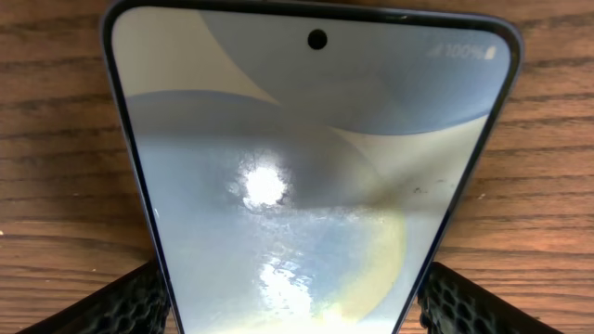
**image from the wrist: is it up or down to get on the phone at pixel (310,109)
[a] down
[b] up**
b

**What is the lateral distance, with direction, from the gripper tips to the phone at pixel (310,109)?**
0.4cm to the right

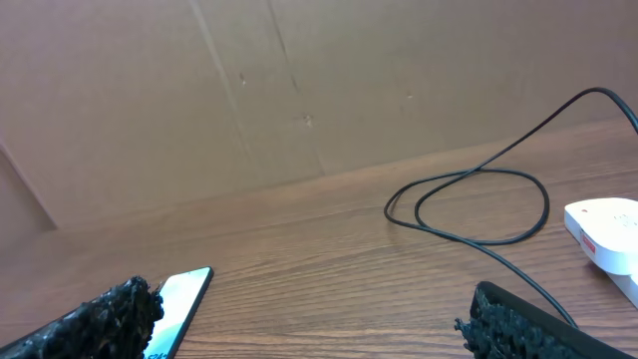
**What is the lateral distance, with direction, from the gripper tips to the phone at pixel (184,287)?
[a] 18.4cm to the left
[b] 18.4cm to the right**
a

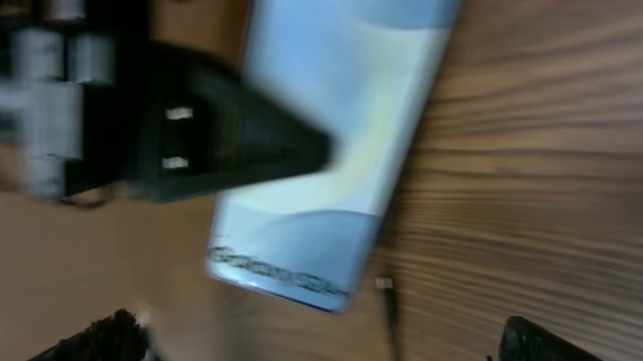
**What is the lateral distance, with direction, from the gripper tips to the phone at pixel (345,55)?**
0.7cm to the right

